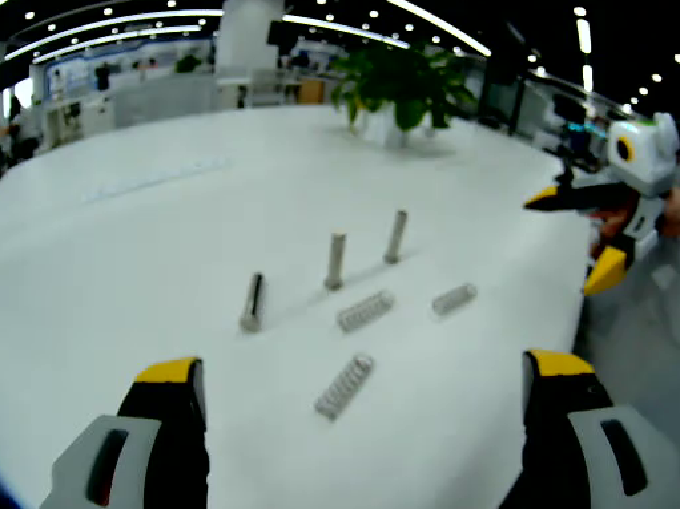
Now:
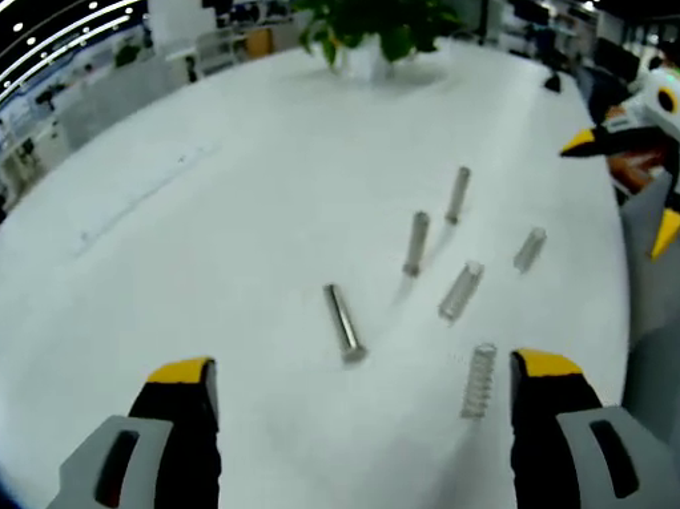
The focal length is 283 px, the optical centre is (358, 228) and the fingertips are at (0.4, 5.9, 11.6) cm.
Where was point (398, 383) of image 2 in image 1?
[275, 360]
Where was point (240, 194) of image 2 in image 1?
[230, 201]
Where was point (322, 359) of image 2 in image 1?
[229, 325]
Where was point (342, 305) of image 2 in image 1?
[262, 292]
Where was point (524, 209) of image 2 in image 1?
[467, 268]
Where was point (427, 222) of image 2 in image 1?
[344, 237]
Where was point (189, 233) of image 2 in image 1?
[179, 216]
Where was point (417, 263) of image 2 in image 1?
[337, 280]
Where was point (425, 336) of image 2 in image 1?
[316, 335]
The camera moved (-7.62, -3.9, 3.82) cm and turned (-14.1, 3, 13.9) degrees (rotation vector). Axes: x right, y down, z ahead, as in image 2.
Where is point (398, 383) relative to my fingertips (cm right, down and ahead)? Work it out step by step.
Same point in image 1: (275, 360)
Lens distortion: too large to triangulate
Depth by eye ≈ 16.2 cm
Right of the camera ≈ 2.6 cm
Down from the camera ≈ 10.0 cm
From the fingertips = (right, down, depth) − fingertips = (2.6, 10.0, 16.2) − (0.4, 5.9, 11.6) = (2.2, 4.1, 4.6) cm
Between the fingers? no
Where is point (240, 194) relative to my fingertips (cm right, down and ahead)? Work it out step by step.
Same point in image 1: (230, 201)
Lens distortion: too large to triangulate
Depth by eye ≈ 30.2 cm
Right of the camera ≈ -13.5 cm
Down from the camera ≈ -3.8 cm
From the fingertips = (right, down, depth) − fingertips = (-13.5, -3.8, 30.2) − (0.4, 5.9, 11.6) = (-13.9, -9.7, 18.6) cm
Between the fingers? no
